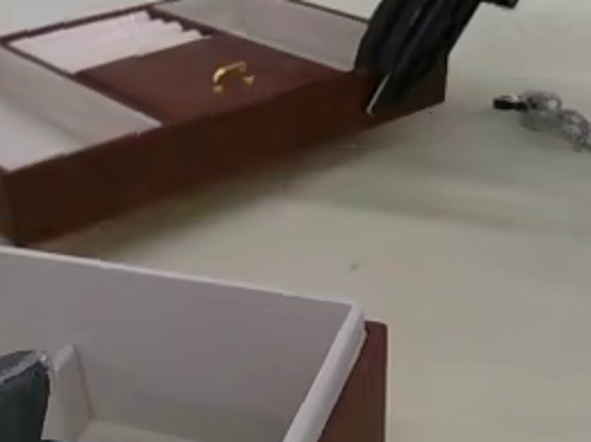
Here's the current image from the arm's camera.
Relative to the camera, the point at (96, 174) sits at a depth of 12.6 inches.
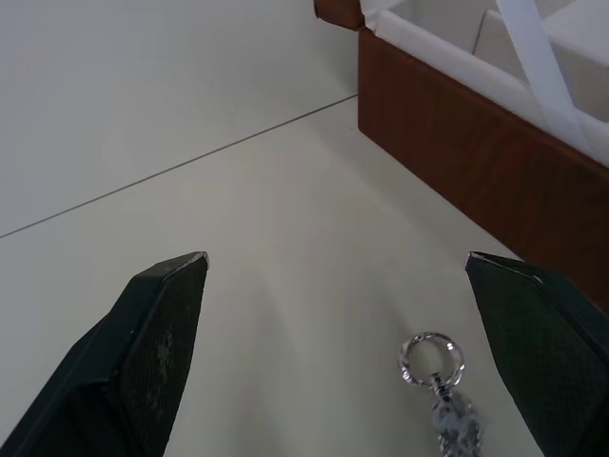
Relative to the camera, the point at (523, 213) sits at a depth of 5.5 inches.
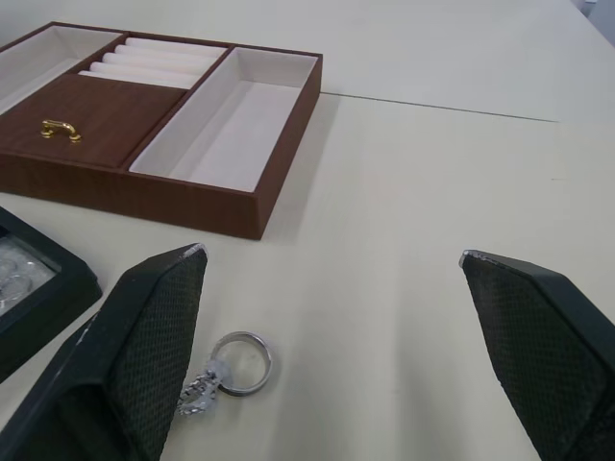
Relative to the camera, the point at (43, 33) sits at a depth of 10.6 inches.
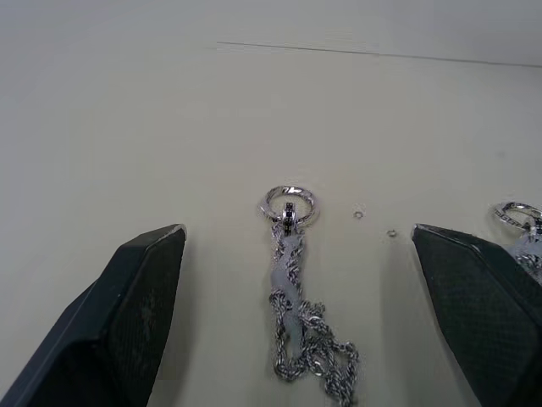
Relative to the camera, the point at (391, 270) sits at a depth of 4.1 inches.
